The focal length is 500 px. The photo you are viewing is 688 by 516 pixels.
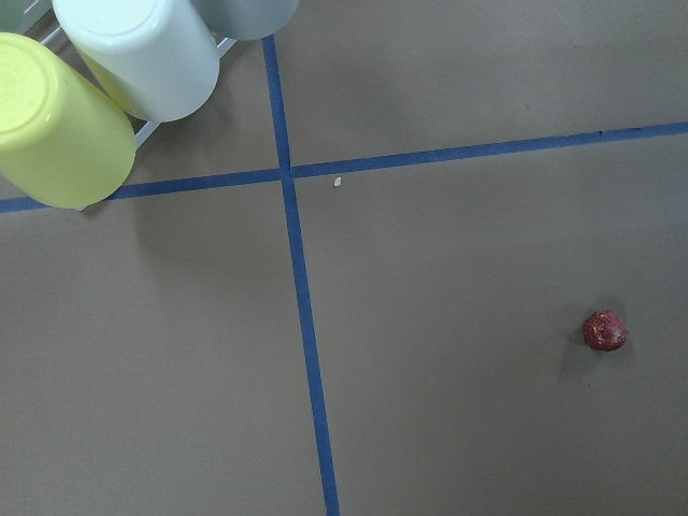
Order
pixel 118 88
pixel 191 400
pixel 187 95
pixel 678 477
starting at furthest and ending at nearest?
pixel 678 477, pixel 191 400, pixel 187 95, pixel 118 88

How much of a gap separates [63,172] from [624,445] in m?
0.43

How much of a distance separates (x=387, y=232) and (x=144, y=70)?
208 mm

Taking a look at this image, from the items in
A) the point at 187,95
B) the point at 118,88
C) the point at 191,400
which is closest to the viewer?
the point at 118,88

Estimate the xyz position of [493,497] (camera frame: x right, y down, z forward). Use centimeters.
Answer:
(11.3, 17.9, 37.9)

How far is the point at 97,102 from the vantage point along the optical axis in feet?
0.87

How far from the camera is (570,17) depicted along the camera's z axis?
43.0 centimetres

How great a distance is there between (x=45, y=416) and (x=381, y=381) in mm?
245

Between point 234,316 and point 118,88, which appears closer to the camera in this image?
point 118,88

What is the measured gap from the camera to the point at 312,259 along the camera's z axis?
1.272 feet

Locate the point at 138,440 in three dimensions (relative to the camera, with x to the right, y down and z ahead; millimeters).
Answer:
(-150, 130, 362)

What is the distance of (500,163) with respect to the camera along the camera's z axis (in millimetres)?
409

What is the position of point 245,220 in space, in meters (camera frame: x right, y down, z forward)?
(-0.077, -0.031, 0.387)

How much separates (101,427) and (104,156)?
0.661 feet

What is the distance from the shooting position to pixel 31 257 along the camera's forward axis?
370mm

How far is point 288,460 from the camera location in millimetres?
369

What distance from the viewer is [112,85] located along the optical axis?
274 millimetres

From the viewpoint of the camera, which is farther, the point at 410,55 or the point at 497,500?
the point at 410,55

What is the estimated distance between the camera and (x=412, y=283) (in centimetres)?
39.2

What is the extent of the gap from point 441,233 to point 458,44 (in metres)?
0.16

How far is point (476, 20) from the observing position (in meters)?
0.42

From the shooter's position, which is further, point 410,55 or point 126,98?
point 410,55

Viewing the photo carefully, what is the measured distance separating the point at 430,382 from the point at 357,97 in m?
0.23
